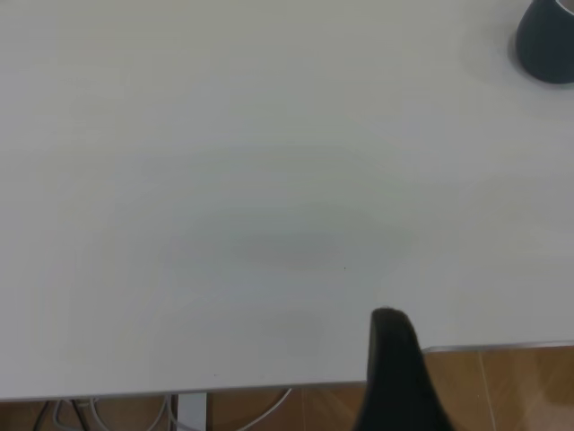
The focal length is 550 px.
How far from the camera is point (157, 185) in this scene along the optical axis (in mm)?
490

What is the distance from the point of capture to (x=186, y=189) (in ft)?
1.604

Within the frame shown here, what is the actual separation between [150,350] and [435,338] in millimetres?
226

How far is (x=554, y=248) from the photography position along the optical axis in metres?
0.477

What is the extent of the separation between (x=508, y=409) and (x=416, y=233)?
2.816 feet

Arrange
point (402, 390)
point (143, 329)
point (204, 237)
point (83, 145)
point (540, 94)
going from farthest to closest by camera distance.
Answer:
point (540, 94)
point (83, 145)
point (204, 237)
point (143, 329)
point (402, 390)

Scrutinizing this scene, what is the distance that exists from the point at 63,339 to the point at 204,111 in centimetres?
23.7

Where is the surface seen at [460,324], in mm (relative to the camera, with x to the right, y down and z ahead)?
(135, 83, 447)

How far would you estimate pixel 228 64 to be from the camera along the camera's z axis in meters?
0.547

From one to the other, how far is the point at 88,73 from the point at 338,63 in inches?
9.63

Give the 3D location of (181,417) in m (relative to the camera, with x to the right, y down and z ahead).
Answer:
(-0.227, 0.398, 1.130)

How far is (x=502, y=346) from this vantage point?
17.52 inches

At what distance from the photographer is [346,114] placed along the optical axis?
1.730 feet

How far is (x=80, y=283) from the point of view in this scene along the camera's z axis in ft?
1.481

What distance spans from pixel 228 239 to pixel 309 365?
0.414ft

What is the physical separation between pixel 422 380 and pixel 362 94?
0.470 m

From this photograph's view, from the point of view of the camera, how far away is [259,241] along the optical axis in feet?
1.544

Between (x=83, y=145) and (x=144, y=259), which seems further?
(x=83, y=145)

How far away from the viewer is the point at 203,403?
1.142 metres

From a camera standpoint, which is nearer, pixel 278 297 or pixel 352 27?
pixel 278 297

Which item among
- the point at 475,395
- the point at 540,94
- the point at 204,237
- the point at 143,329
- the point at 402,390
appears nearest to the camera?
the point at 402,390

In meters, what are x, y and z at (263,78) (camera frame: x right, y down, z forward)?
(-0.029, -0.141, 0.541)

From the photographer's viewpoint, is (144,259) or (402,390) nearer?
(402,390)
